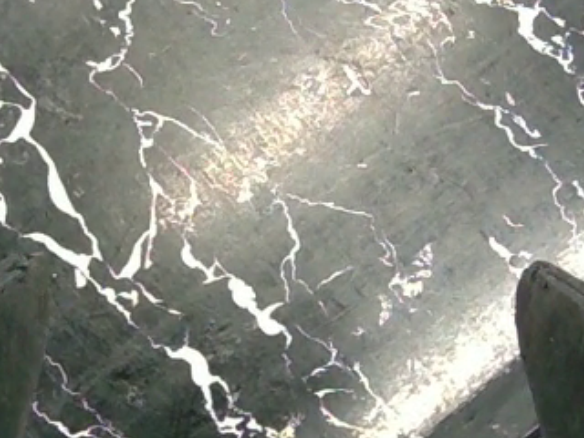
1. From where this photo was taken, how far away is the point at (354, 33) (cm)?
About 33.9 cm.
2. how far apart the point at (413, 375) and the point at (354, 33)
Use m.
About 0.146 m.
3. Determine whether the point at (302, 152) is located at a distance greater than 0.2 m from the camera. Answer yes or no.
Yes.
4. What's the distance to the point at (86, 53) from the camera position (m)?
About 0.334 m.
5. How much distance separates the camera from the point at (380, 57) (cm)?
About 33.7 cm.
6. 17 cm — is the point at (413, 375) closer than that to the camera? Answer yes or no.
No.
